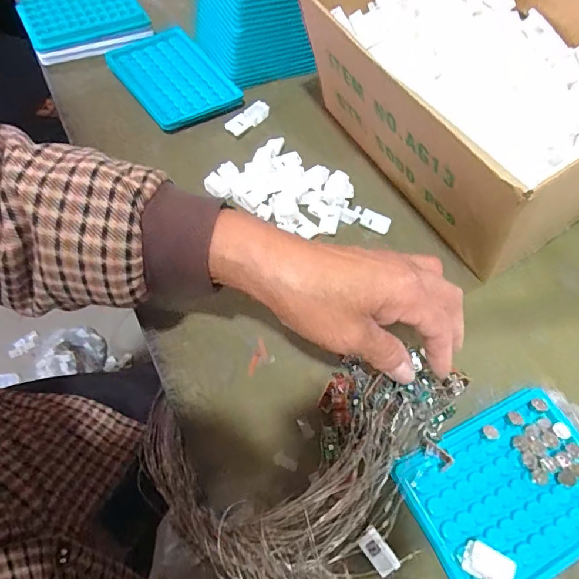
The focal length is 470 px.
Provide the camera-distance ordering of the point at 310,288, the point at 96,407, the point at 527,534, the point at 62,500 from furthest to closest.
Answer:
the point at 96,407 → the point at 62,500 → the point at 527,534 → the point at 310,288

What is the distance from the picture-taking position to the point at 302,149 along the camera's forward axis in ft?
1.60

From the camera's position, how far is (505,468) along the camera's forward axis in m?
0.32

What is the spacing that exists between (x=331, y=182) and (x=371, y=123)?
0.209 feet

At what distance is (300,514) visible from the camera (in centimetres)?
29.1

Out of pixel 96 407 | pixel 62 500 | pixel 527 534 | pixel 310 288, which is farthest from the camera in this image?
pixel 96 407

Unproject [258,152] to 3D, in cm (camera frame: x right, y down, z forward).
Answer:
(-3.0, -13.3, 45.4)

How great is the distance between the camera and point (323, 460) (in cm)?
31.8

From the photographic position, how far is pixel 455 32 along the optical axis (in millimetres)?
432

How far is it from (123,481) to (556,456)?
372 millimetres

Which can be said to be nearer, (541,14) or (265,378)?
(265,378)

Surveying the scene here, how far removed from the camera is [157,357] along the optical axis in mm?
359

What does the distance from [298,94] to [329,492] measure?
42.7 cm

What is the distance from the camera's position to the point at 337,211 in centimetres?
42.9

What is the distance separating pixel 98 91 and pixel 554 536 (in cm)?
59.0

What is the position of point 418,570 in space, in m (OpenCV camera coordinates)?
(0.083, 0.179, 0.299)

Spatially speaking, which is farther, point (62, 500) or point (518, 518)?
point (62, 500)

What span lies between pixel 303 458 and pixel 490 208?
8.40 inches

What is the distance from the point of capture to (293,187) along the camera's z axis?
434 millimetres

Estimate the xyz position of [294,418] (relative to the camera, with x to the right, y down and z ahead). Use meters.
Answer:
(0.004, 0.094, 0.340)

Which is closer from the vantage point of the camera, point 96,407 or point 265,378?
point 265,378

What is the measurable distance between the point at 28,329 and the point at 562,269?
110.1cm

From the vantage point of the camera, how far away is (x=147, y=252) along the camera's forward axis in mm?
265
